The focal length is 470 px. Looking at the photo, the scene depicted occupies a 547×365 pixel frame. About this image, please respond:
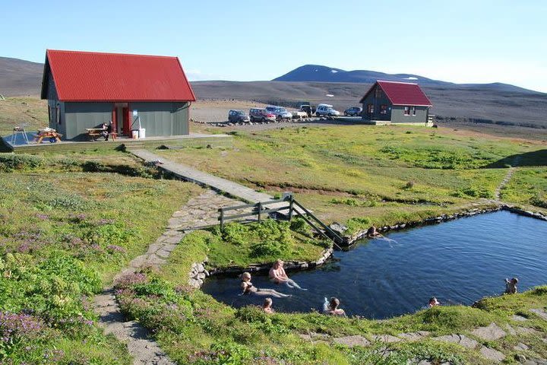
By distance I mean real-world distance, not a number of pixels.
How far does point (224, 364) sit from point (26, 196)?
15377mm

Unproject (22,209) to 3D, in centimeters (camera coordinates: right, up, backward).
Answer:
(-950, -102, -1794)

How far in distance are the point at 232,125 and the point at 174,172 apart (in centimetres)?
3174

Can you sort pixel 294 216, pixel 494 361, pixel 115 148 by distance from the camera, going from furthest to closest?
pixel 115 148 → pixel 294 216 → pixel 494 361

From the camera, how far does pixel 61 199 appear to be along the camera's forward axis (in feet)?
65.8

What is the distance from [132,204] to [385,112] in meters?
53.9

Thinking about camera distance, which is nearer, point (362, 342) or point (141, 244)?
point (362, 342)

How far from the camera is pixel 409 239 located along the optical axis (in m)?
22.3

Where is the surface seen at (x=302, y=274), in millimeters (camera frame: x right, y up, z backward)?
(1091, -3442, -17672)

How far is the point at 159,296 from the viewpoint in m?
12.1

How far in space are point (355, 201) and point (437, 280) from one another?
343 inches

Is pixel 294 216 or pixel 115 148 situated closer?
pixel 294 216

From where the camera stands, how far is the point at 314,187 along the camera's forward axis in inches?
1104

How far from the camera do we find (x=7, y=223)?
16047 millimetres

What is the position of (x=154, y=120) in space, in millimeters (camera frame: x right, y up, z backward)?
(-9502, 4948, -37875)

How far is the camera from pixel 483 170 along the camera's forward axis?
1478 inches

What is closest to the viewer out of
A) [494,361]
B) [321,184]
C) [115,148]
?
[494,361]

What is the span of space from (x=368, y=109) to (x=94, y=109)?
150 feet

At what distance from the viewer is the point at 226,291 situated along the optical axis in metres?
15.7

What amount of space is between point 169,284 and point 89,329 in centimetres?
324

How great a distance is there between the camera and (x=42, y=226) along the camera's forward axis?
16.1 metres

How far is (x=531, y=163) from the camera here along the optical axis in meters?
40.7

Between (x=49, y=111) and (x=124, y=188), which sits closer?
(x=124, y=188)
